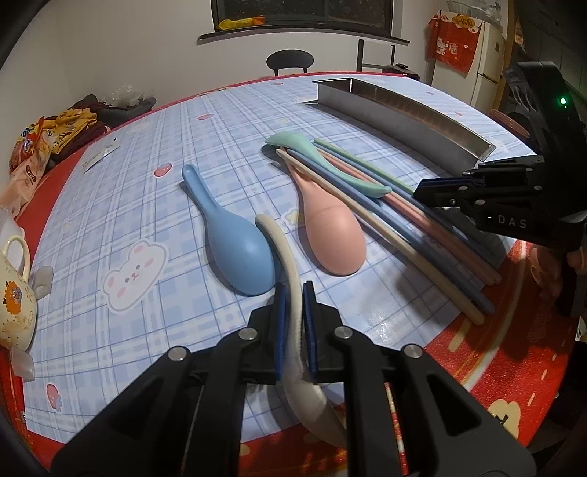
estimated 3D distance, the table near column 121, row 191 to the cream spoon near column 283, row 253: 227 mm.
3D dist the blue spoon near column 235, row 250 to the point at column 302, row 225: 57 mm.
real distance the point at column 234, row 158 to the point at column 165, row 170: 87 mm.
